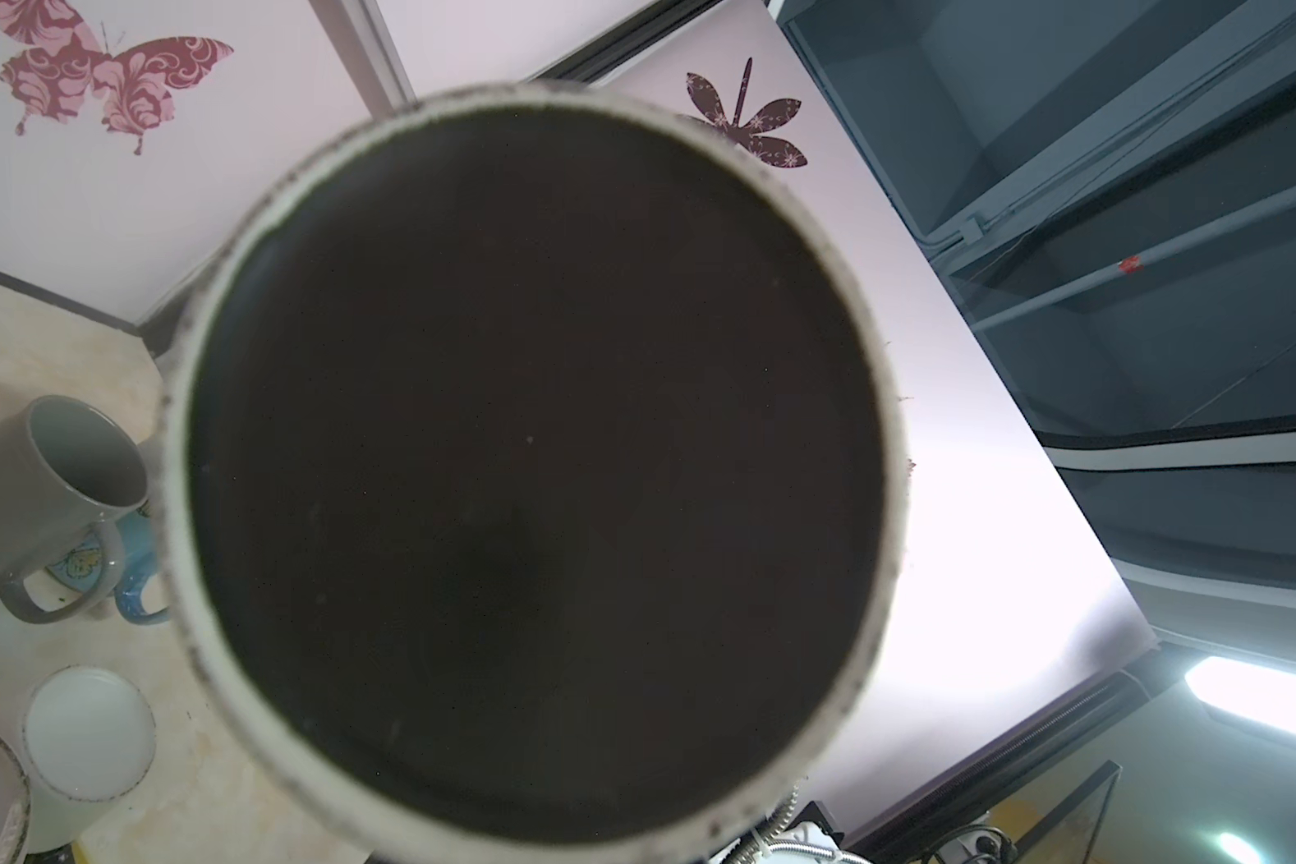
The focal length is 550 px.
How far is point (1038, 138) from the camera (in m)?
2.443
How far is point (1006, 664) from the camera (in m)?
0.737
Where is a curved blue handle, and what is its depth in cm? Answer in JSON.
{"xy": [140, 569], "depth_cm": 42.7}
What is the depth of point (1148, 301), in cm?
238.4
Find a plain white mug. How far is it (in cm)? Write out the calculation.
Position in the image: (74, 723)
Opposite edges: (47, 676), (103, 813)
Size in the image = √((103 − 47)² + (813 − 676)²) = 148 px
Actual size ≈ 6.6 cm
Depth = focal length × actual size / size in the image = 550 × 6.6 / 148 = 24.5 cm
